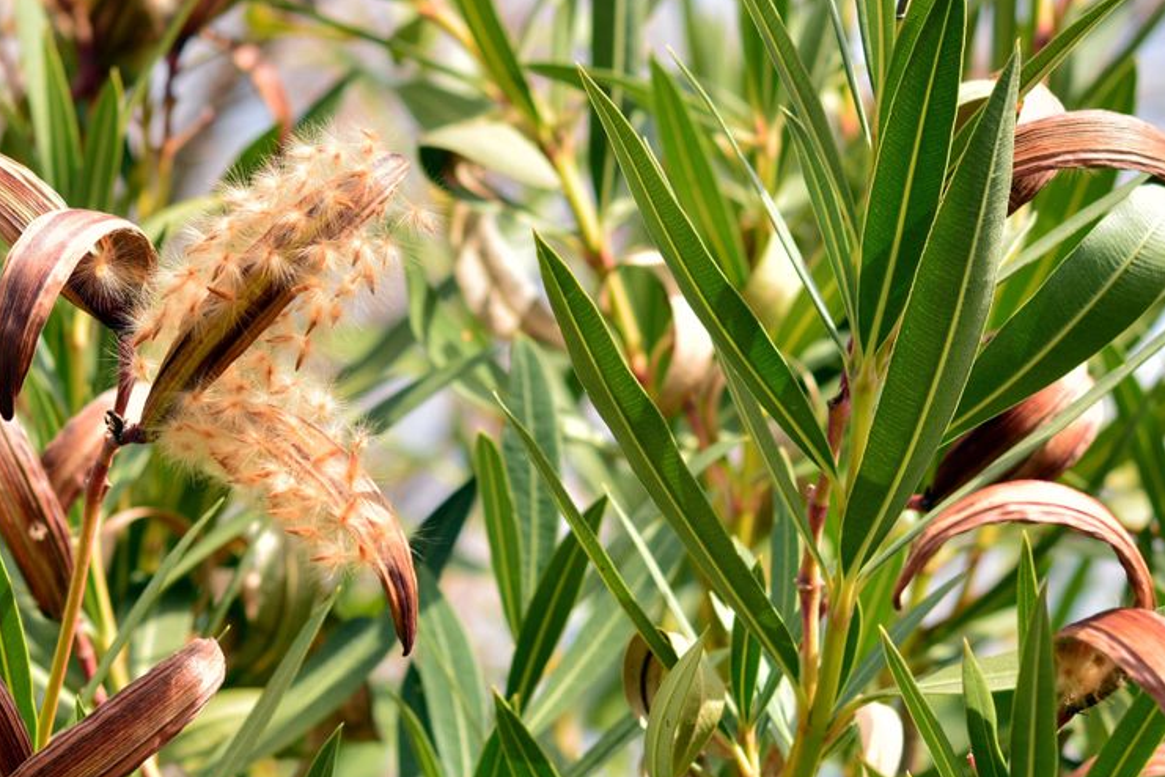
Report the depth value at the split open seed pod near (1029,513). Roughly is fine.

Looks like 56cm.

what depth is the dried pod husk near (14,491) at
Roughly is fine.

The camera is 63cm from the dried pod husk near (14,491).

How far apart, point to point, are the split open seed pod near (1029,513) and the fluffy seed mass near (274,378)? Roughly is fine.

Around 17cm, point to point.

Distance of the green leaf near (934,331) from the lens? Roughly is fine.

Estimated at 53cm.

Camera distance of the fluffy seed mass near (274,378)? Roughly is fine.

Approximately 55cm.

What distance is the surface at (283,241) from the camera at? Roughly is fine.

Looks like 53cm.

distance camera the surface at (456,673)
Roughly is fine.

Close to 71cm.

